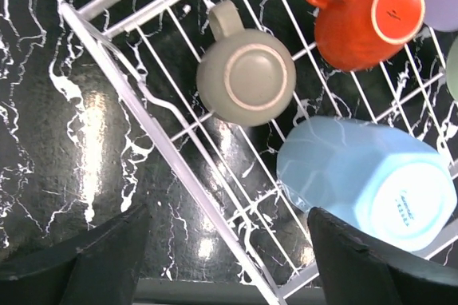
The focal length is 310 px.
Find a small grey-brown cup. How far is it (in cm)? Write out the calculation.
Location: (246, 78)
Endpoints: (237, 123), (255, 29)
Size in the image = √((255 - 237)² + (123 - 29)²) = 96 px
Actual size ≈ 6.1 cm
Distance = focal length · actual size / size in the image = 310 · 6.1 / 96 = 19.7 cm
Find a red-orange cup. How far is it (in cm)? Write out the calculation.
Location: (369, 18)
Endpoints: (315, 25), (421, 25)
Size in the image = 421 - 315 = 106 px
Actual size ≈ 7.3 cm
Distance = focal length · actual size / size in the image = 310 · 7.3 / 106 = 21.3 cm
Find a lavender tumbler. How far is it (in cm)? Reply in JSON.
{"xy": [457, 2], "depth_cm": 23.0}
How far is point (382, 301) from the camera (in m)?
0.08
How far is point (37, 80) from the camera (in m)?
0.26
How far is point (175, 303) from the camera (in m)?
0.33
